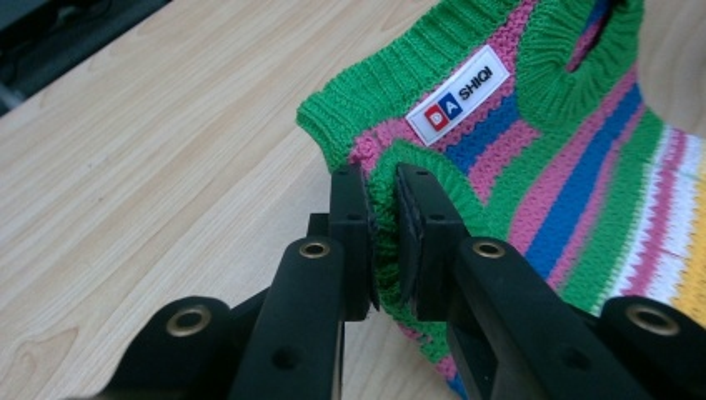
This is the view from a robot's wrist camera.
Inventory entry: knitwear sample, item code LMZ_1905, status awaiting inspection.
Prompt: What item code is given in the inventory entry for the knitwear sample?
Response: The item code is LMZ_1905.

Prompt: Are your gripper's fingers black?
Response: Yes, my gripper's fingers are black.

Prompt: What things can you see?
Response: I can see a striped knitted garment with a white label, a wood-grain surface, my black gripper and something dark in the corner.

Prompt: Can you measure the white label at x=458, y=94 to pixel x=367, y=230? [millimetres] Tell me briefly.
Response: Roughly 73 mm in a straight line.

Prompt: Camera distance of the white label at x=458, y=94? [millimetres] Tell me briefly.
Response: Depth: 127 mm.

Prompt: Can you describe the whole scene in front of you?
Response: A colourful striped knitted garment, with green ribbed edges and a small white label reading DA SHIQI, lies on a light wood-grain surface. My two black gripper fingers are on either side of a green ribbed edge of the garment. Something dark is partly visible in the upper left corner.

